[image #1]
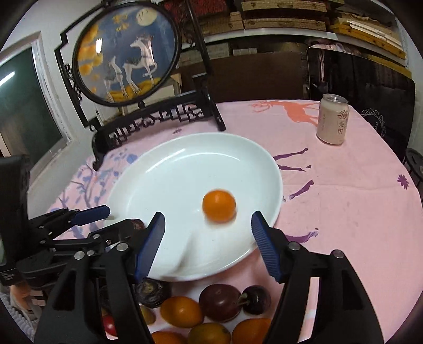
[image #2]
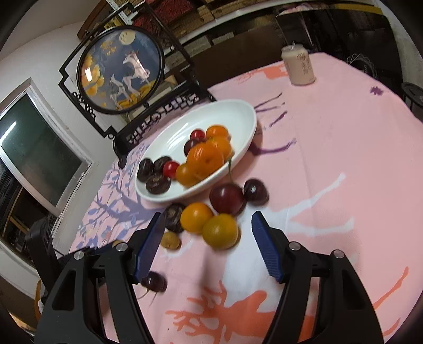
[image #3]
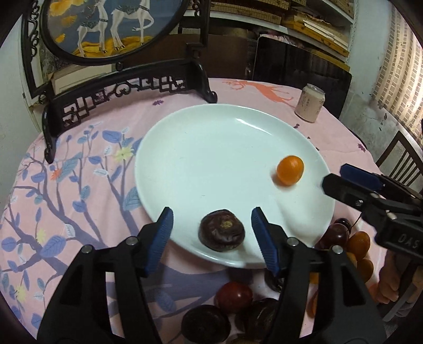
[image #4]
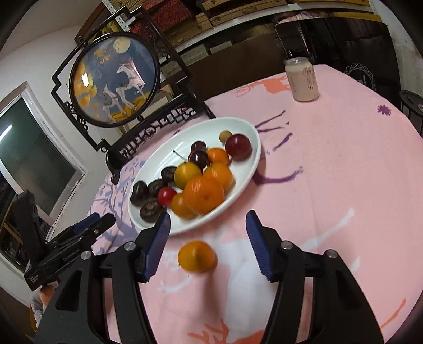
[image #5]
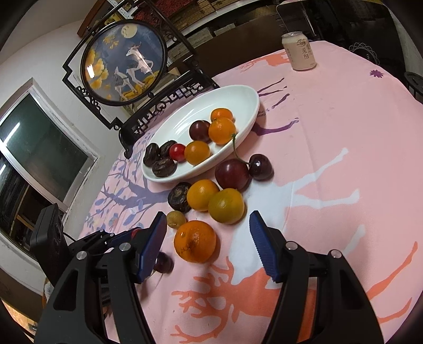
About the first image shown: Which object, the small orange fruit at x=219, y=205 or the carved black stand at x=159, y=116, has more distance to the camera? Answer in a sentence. The more distant is the carved black stand.
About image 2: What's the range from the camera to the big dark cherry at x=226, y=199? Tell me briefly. Close to 16.6 centimeters.
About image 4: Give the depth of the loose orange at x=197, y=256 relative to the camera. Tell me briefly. 14.9 centimeters from the camera.
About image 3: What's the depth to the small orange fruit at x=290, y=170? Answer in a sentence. I'd estimate 18.0 centimeters.
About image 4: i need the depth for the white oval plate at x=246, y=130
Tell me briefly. Estimated at 26.1 centimeters.
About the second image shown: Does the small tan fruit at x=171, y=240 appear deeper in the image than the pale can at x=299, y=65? No.
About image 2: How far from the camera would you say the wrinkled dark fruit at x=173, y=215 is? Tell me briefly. 20.6 centimeters from the camera.
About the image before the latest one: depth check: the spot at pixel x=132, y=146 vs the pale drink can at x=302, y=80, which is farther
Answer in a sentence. It would be the spot at pixel x=132, y=146.
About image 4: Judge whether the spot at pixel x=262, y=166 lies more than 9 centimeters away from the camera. Yes.
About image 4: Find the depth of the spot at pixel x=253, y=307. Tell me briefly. Somewhere near 10.8 centimeters.
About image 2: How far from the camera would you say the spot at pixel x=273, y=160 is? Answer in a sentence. It's roughly 20.3 centimeters from the lens.
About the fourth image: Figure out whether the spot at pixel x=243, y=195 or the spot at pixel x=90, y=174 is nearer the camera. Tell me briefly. Closer: the spot at pixel x=243, y=195
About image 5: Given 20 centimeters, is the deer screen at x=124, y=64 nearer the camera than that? No.
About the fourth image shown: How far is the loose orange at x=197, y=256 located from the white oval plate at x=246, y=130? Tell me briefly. approx 20.6 centimeters
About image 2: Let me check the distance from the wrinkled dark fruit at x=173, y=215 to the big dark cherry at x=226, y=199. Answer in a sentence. They're about 8.1 centimeters apart.
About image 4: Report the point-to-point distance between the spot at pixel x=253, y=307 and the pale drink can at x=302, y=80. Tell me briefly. roughly 36.9 centimeters
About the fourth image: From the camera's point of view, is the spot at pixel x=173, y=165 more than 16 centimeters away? Yes.
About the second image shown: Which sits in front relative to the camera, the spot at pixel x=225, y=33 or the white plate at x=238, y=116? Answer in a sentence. The white plate at x=238, y=116 is nearer.
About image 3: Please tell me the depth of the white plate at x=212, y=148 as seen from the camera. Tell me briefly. Estimated at 23.5 centimeters.
